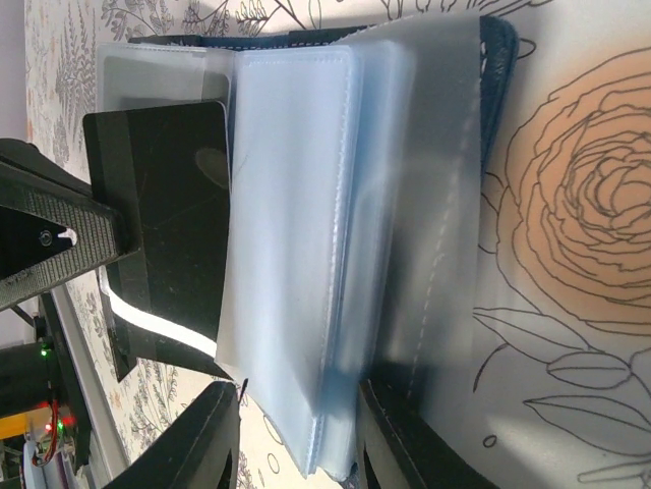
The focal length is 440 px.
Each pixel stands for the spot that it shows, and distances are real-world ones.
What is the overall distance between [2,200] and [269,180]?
100 mm

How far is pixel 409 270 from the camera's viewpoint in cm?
8.4

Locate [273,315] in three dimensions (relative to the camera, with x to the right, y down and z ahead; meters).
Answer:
(-0.013, 0.017, 0.107)

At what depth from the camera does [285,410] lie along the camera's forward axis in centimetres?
10.7

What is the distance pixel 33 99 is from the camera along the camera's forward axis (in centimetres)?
46.4

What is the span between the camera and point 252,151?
10.8cm

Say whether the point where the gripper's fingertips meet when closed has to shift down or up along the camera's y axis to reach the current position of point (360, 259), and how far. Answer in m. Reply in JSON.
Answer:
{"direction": "up", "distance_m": 0.032}

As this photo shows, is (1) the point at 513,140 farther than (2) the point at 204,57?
No

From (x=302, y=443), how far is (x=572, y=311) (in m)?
0.066

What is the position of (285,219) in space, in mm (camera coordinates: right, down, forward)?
(-9, -6, 99)

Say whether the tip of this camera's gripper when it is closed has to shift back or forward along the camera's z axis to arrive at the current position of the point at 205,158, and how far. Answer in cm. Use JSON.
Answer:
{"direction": "forward", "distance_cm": 3.2}

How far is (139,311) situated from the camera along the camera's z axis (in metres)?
0.147

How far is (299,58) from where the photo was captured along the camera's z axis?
3.49 inches

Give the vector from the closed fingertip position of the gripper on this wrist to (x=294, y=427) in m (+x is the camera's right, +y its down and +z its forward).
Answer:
(-0.003, 0.009, 0.010)

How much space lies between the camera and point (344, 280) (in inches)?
3.45

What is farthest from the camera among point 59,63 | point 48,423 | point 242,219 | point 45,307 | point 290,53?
point 45,307

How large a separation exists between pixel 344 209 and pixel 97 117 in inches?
3.86

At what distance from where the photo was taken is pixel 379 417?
0.076m

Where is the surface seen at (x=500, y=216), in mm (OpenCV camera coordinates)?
(30, -5, 76)

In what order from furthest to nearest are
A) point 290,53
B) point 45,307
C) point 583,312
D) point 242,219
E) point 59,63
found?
point 45,307 → point 59,63 → point 242,219 → point 290,53 → point 583,312

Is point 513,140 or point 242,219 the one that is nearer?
point 513,140

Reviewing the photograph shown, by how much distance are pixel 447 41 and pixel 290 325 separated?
65 millimetres

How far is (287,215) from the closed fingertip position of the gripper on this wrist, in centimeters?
4.1

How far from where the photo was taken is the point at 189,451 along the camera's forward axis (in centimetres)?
6.2

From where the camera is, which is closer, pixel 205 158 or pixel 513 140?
pixel 513 140

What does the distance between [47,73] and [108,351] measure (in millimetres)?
275
